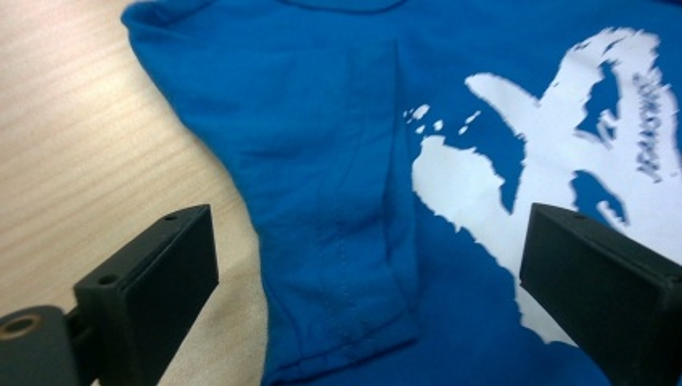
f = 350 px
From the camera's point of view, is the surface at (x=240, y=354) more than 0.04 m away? Yep
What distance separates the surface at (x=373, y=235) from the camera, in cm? 10 cm
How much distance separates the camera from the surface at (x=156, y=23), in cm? 16 cm
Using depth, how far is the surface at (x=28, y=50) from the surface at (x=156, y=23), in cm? 6 cm
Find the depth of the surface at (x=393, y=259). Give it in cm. 11 cm
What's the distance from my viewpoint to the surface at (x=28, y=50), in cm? 16 cm
